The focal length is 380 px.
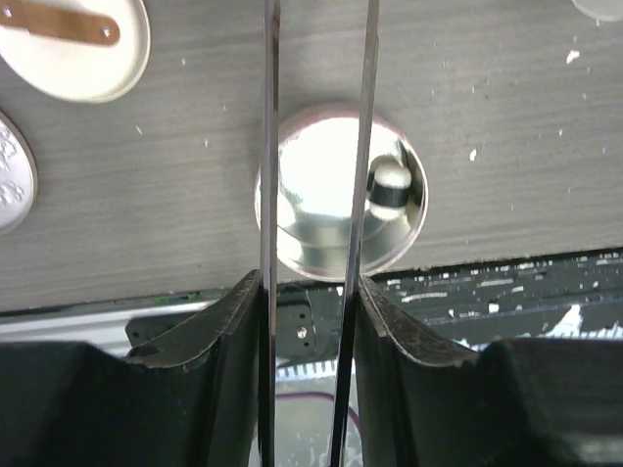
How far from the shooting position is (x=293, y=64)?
1.007ft

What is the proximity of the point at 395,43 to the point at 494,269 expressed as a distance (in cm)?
25.1

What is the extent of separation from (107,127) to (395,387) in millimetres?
333

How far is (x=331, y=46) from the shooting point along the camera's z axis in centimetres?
30.3

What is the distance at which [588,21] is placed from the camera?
11.94 inches

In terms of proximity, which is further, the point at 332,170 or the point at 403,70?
the point at 332,170

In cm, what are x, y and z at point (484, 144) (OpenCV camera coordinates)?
(15.6, -8.0, 34.5)

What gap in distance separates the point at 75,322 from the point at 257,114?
11.75 inches

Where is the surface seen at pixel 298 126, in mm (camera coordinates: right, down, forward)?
(-10, -78, 282)

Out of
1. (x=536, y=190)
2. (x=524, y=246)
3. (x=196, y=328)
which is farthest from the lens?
(x=524, y=246)

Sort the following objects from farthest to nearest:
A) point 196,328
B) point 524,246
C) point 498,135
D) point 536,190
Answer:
point 524,246
point 536,190
point 498,135
point 196,328

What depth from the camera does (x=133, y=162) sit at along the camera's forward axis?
1.100 ft

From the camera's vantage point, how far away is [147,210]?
1.169 ft

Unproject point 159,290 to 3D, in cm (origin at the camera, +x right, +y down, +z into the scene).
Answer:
(-15.8, 5.9, 39.7)

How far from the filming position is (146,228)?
14.35 inches

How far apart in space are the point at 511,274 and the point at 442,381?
414mm

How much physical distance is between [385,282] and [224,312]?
0.32 metres

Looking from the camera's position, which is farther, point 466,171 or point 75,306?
point 75,306

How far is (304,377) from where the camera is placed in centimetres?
45.9

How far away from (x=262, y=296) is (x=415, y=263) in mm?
296

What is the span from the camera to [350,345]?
135mm

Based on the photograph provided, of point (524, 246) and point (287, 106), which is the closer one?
point (287, 106)

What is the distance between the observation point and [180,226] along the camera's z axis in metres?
0.36
